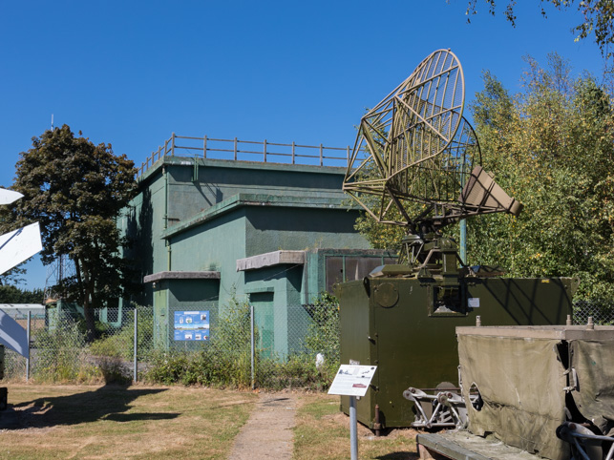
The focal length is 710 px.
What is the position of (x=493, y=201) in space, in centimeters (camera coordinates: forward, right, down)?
(1185, 302, -46)

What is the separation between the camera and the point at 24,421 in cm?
1347

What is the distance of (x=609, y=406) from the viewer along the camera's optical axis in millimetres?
7272

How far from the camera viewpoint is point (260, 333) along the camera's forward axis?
2089 cm

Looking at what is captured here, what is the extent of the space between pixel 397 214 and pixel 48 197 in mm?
18042

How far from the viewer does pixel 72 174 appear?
3144 cm

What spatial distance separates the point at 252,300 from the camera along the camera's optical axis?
2208 centimetres

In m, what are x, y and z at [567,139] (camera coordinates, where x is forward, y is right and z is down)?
(16.61, 5.88, -2.05)

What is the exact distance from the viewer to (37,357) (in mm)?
20248

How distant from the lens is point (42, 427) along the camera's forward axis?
42.2ft

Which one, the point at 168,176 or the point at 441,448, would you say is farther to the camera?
the point at 168,176

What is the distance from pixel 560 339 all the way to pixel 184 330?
13.8 meters

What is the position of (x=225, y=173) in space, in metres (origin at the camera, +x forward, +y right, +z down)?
(32.94, -3.82, -2.67)

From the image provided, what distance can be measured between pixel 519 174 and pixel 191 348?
9.78 metres

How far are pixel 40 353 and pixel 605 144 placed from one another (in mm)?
15891

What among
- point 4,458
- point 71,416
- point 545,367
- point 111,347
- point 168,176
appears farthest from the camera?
point 168,176

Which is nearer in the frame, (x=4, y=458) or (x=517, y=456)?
(x=517, y=456)

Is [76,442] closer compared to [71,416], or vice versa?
[76,442]

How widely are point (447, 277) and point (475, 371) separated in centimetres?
219

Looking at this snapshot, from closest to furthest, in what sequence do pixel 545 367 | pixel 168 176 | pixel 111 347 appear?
pixel 545 367, pixel 111 347, pixel 168 176

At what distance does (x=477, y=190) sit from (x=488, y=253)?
6274 mm

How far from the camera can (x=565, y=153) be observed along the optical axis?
1663 centimetres

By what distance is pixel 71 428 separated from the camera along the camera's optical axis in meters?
12.6
